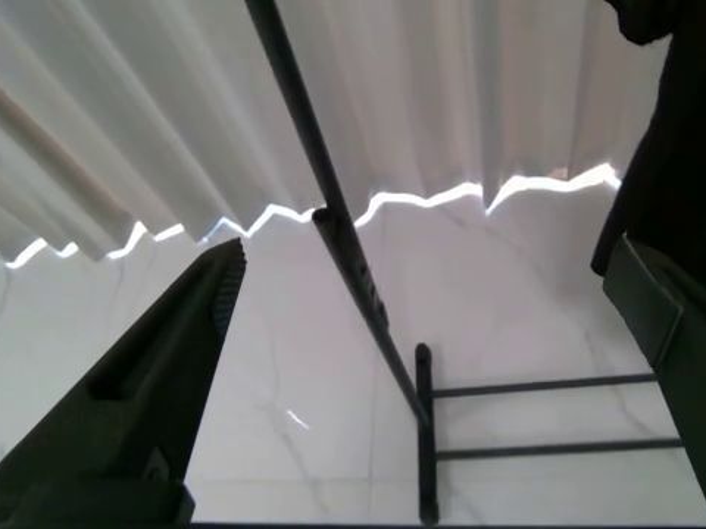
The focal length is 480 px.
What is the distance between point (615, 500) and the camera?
35.46 inches

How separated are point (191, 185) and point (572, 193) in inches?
43.90

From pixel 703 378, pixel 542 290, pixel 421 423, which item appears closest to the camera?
pixel 703 378

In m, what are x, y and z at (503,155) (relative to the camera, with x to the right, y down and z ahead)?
(0.425, -0.308, 1.316)

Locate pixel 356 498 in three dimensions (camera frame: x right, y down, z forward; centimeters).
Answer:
(0.9, 50.6, 102.5)

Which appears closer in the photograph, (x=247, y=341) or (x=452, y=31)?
(x=452, y=31)

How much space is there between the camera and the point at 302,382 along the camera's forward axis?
1214mm

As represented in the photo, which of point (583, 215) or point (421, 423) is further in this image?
point (583, 215)

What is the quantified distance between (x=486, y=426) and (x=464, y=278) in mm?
399

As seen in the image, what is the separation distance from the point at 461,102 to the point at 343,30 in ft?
1.127

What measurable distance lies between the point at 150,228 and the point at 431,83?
1022mm

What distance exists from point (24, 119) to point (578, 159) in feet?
4.887

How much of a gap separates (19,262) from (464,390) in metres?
1.560

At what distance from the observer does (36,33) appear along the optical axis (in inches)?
41.71

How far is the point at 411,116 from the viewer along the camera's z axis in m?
1.228

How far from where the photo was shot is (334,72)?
3.718 feet

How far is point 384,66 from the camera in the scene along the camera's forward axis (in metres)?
1.115

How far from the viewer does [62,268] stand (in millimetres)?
1654

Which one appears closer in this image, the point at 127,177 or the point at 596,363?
the point at 596,363

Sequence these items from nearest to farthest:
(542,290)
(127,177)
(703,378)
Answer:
(703,378) < (542,290) < (127,177)

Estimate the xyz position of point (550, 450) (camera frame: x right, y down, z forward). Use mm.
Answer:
(420, 395, 980)

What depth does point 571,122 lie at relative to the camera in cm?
120.9

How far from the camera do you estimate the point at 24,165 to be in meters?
1.357
